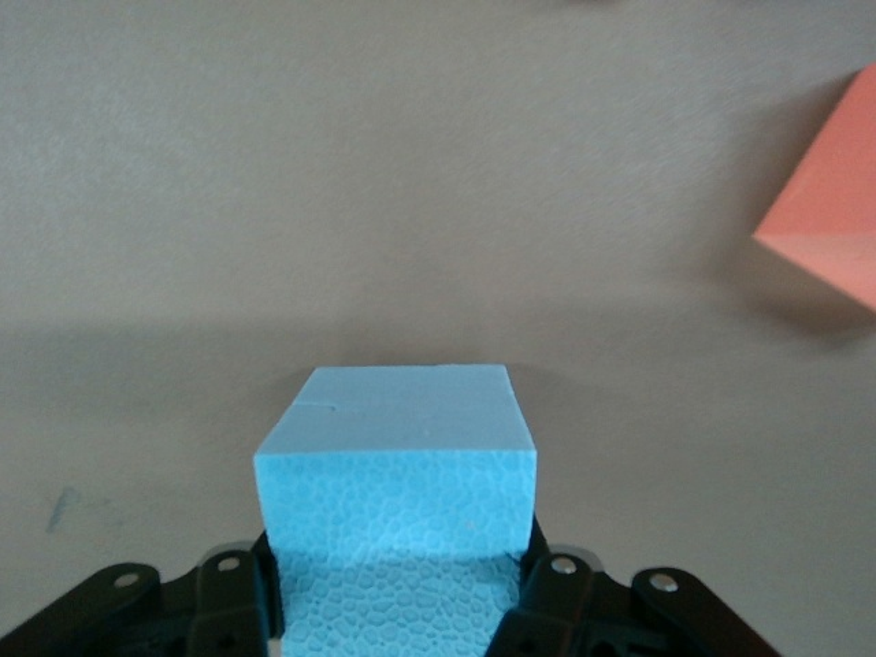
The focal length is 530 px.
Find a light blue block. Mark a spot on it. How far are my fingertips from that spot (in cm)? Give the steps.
Where the fingertips would meet: pixel (409, 534), depth: about 16.4 cm
Light blue block: pixel (397, 471), depth: about 10.9 cm
Ahead = object depth - fingertip depth = 10.9 - 16.4 = -5.5 cm
Right of the fingertips: about 0.1 cm
Down from the fingertips: about -3.4 cm
Total distance = sqrt(ahead^2 + right^2 + down^2) = sqrt((-5.5)^2 + 0.1^2 + (-3.4)^2) = 6.5 cm
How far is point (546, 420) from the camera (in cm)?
17.9
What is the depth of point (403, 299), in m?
0.172
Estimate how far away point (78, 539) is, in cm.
18.8
